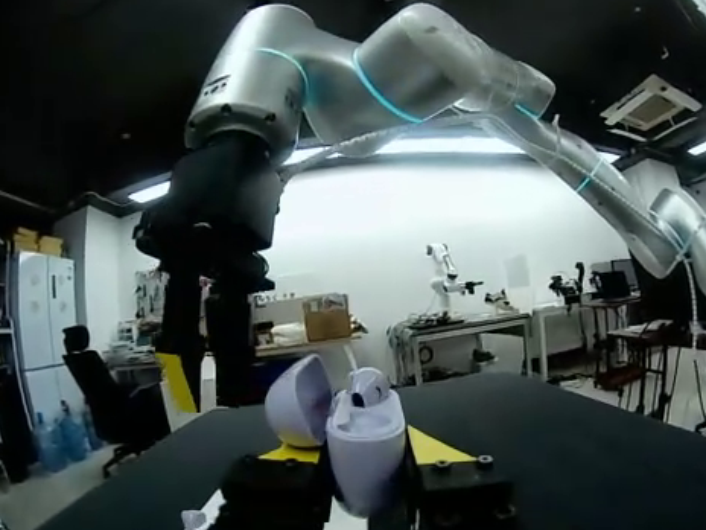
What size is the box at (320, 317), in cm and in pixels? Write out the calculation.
Actual size ≈ 34.0 cm
Endpoints: (305, 319), (349, 314)
Size in the image = √((349 − 305)² + (319 − 314)²) = 44 px
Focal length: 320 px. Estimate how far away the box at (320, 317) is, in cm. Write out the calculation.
Distance from the camera = focal length × actual size ÷ size in the image = 320 × 34.0 ÷ 44 = 247.3 cm
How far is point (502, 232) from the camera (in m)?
3.21
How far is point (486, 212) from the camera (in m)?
3.22
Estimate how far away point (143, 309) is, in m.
2.98
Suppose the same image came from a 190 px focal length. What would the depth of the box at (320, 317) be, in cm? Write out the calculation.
Distance from the camera = focal length × actual size ÷ size in the image = 190 × 34.0 ÷ 44 = 146.8 cm
